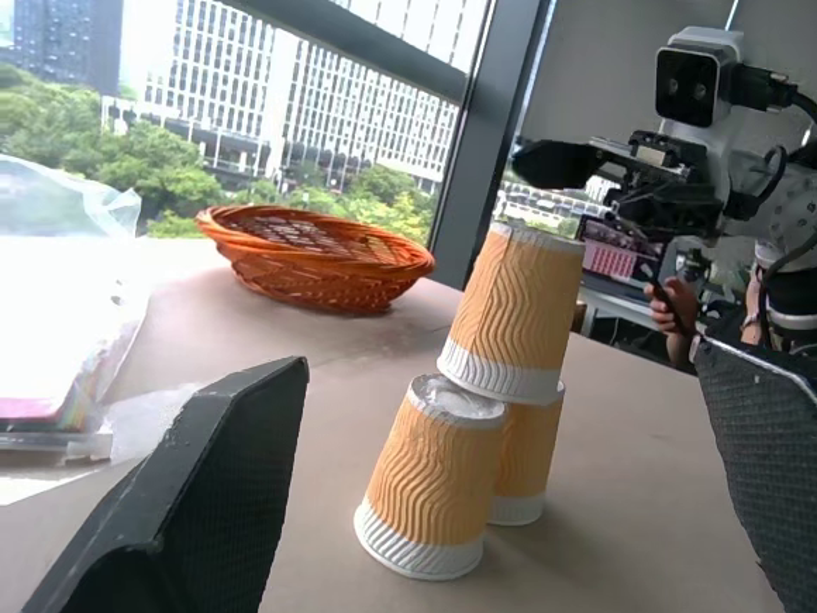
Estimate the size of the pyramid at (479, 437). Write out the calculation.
Physical span ≈ 18.1 cm
Edge pixels: (421, 579), (563, 238)
Span in pixels = √((563 − 421)² + (579 − 238)²) = 369 px
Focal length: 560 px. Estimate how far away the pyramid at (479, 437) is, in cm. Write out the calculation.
Distance from the camera = focal length × physical span ÷ span in pixels = 560 × 18.1 ÷ 369 = 27.5 cm
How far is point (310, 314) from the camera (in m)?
0.58
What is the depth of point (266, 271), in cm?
57.1
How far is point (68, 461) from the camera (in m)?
0.26
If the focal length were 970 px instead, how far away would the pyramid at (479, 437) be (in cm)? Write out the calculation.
Distance from the camera = focal length × physical span ÷ span in pixels = 970 × 18.1 ÷ 369 = 47.6 cm
